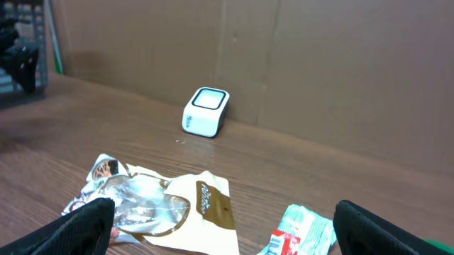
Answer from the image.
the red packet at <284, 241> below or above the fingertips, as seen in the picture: below
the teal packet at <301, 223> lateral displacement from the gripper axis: right: 10.3cm
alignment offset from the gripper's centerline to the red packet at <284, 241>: right: 7.2cm, then down: 17.2cm
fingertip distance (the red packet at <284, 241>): 22.4cm
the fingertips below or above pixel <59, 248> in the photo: above
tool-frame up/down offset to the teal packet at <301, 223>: down: 17.6cm
